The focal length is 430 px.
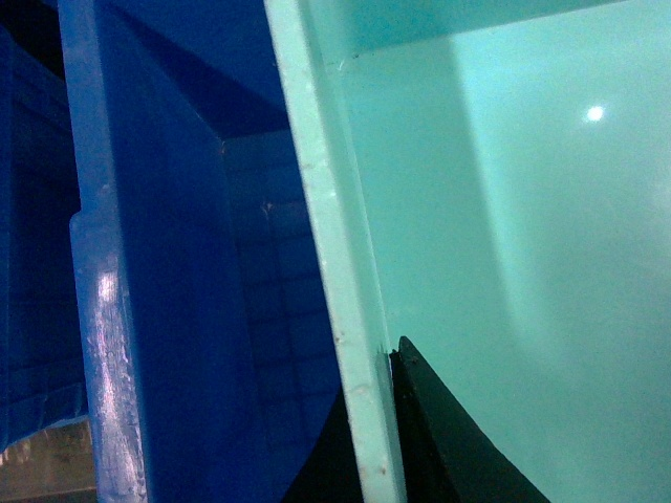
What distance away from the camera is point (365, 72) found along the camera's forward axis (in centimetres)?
14.4

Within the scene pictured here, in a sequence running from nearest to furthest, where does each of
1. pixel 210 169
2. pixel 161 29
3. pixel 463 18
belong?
1. pixel 463 18
2. pixel 161 29
3. pixel 210 169

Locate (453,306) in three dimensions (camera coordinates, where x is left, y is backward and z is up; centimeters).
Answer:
(-3.7, -14.4, -1.5)

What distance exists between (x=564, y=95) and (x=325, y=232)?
4.92 inches

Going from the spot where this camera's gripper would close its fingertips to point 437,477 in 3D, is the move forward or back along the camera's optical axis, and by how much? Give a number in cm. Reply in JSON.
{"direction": "back", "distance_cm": 3.3}

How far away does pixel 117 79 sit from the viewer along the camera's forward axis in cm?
19.5

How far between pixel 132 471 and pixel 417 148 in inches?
6.21

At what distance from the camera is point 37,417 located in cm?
38.5

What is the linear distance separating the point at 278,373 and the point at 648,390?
0.821ft

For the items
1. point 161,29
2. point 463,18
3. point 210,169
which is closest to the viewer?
point 463,18

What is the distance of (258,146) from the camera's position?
13.75 inches

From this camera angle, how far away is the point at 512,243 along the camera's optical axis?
0.475 feet

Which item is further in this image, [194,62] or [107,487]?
[194,62]

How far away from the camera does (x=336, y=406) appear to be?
76 mm

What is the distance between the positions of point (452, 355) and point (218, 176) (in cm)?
24.9

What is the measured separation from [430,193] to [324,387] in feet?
0.747

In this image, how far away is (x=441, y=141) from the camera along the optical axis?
0.145 meters

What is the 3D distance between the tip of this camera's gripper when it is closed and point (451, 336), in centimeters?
5.2

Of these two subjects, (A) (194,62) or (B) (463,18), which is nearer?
(B) (463,18)

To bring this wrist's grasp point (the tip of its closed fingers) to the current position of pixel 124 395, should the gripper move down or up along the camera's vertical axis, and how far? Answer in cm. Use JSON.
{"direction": "down", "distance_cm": 2.9}

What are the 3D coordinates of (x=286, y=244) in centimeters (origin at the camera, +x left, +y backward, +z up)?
(4.6, -34.3, 1.3)

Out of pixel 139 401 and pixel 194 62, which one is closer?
pixel 139 401

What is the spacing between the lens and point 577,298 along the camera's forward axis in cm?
14.5

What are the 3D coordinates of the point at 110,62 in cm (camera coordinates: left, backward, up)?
(10.5, -19.1, 9.0)

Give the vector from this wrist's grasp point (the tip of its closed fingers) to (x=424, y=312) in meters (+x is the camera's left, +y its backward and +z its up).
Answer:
(-0.018, -0.043, 0.005)

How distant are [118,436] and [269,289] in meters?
0.188

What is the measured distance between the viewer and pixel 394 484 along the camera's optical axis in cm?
6.0
